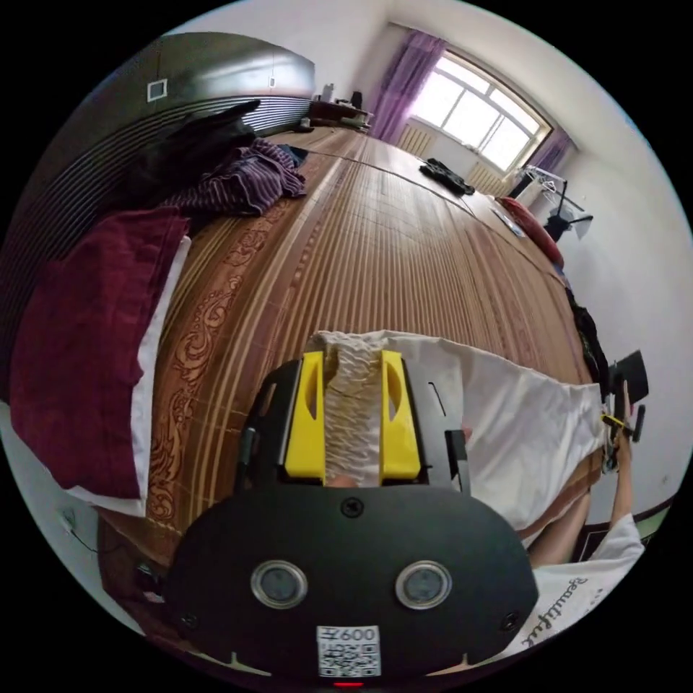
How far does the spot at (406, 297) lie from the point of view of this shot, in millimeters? 430
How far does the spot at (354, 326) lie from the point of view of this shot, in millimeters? 357
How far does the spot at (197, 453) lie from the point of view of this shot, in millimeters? 204
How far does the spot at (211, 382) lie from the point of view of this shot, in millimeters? 248
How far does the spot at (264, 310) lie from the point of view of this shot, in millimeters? 318
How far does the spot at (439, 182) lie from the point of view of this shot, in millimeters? 1030
